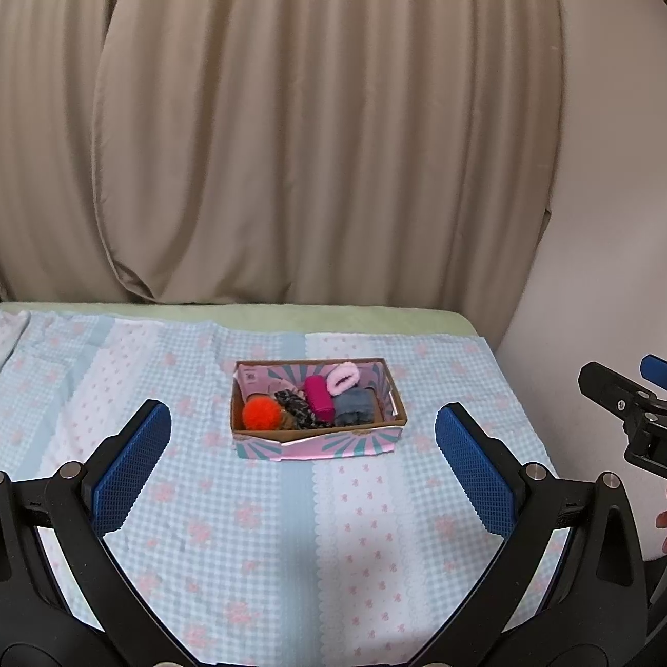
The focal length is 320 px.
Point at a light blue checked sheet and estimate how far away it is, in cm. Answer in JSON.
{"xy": [253, 539], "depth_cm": 41.3}
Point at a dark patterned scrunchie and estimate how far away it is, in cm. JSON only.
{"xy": [297, 406], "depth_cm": 58.5}
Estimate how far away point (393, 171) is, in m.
0.766
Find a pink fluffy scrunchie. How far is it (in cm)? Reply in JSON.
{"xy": [343, 378], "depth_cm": 61.0}
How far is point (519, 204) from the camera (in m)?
0.742
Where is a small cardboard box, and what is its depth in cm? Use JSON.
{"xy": [320, 447], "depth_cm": 52.4}
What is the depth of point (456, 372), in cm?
72.4
